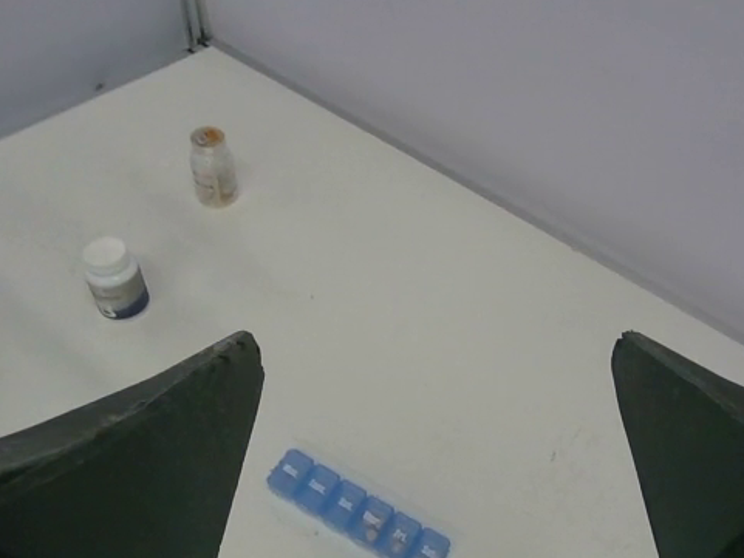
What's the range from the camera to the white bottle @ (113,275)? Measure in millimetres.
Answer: Looking through the camera, the white bottle @ (113,275) is about 598 mm away.
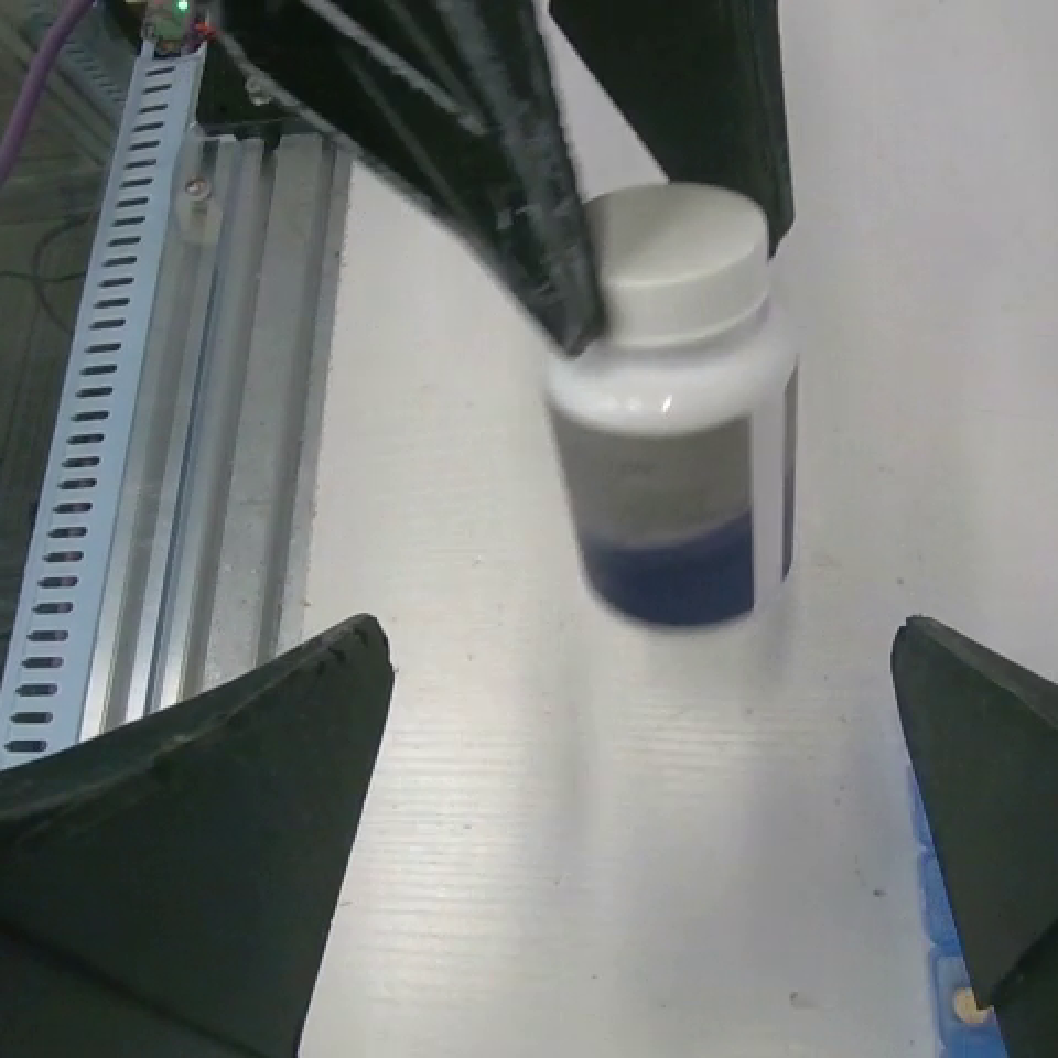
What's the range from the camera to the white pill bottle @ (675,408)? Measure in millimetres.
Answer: Looking through the camera, the white pill bottle @ (675,408) is about 149 mm away.
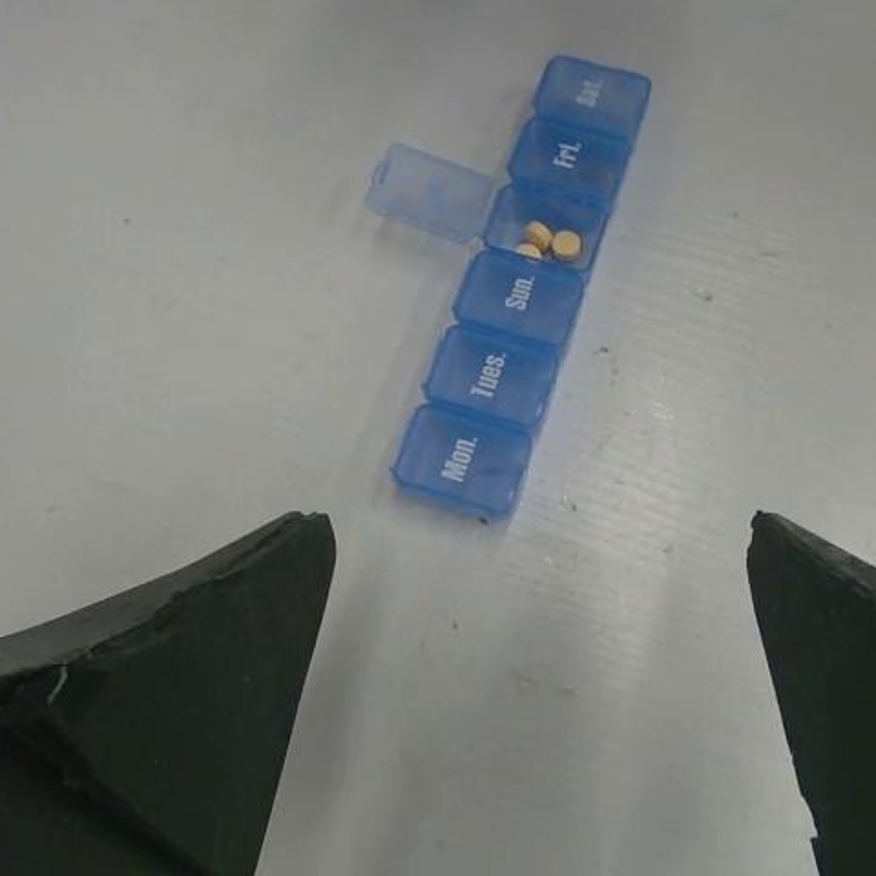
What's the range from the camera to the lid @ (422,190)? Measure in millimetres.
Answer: Looking through the camera, the lid @ (422,190) is about 244 mm away.
